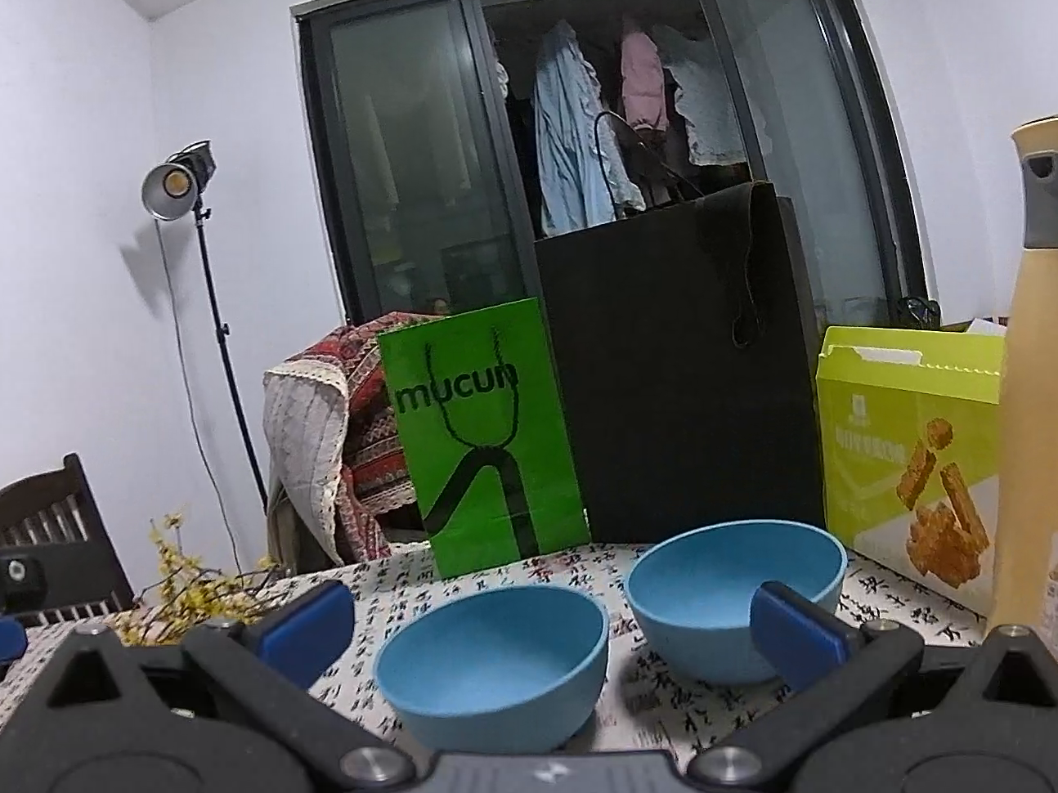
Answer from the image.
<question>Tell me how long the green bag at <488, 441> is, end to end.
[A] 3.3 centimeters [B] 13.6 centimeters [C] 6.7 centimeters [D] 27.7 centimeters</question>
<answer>D</answer>
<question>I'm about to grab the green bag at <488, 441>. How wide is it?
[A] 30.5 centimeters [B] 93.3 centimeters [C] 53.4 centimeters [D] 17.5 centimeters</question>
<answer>D</answer>
